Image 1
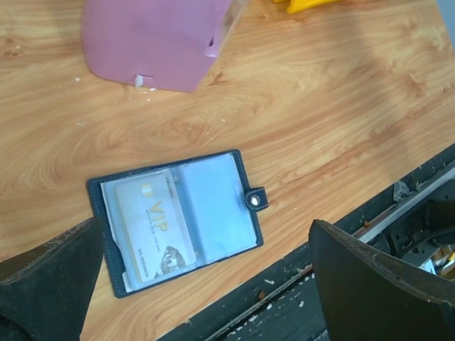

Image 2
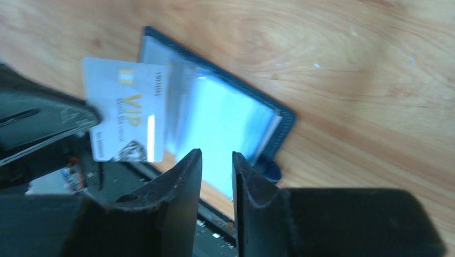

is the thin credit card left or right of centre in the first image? Left.
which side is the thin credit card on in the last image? Left.
